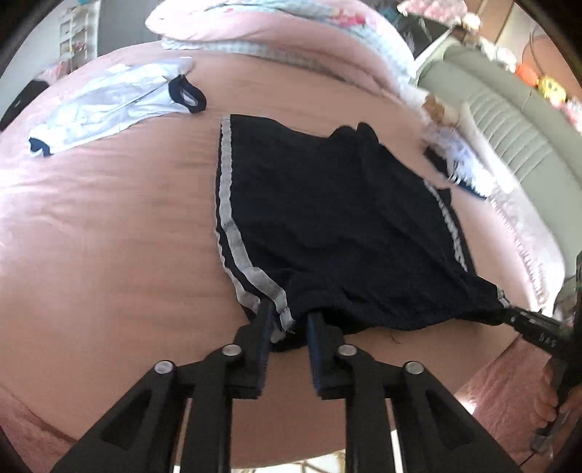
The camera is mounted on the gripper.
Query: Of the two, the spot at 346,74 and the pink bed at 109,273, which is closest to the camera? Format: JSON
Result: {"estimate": "pink bed at 109,273"}
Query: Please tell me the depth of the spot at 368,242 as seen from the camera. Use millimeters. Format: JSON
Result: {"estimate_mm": 190}
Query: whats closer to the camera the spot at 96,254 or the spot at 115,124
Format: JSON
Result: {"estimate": "spot at 96,254"}
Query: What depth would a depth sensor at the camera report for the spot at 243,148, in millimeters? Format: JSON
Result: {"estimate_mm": 223}
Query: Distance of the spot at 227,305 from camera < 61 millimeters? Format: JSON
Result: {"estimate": false}
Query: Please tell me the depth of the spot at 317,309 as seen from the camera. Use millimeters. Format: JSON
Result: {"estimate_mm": 116}
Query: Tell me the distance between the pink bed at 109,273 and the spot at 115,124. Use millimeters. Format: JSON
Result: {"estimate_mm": 230}
